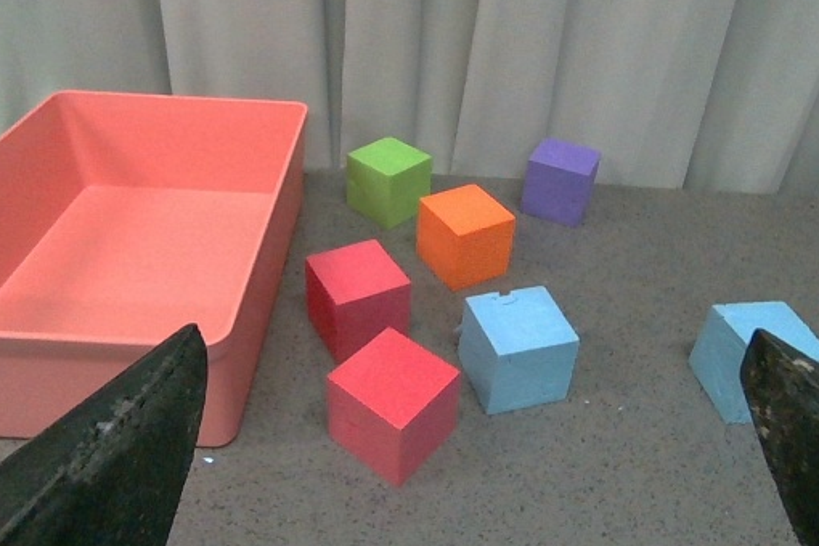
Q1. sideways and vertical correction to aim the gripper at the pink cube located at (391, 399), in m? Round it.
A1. left by 0.02 m and down by 0.21 m

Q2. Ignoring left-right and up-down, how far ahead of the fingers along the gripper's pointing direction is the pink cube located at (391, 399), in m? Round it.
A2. 0.20 m

